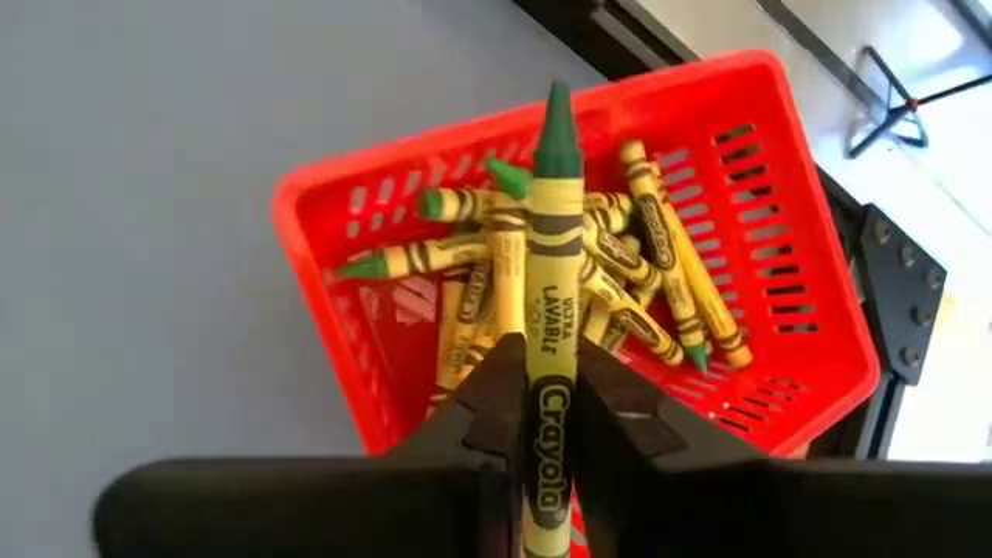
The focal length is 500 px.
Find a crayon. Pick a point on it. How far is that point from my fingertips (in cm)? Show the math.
Where the fingertips would meet: pixel (542, 360), depth ≈ 10.9 cm
Crayon: pixel (659, 216), depth ≈ 17.5 cm
Forward = object depth - fingertip depth = 17.5 - 10.9 = 6.6 cm
Right of the fingertips ≈ 4.7 cm
Down from the fingertips ≈ -3.9 cm
Straight-line distance = √(forward² + right² + down²) = √(6.6² + 4.7² + (-3.9)²) = 9.0 cm
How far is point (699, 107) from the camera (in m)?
0.169
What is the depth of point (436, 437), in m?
0.063
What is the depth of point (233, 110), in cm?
15.2
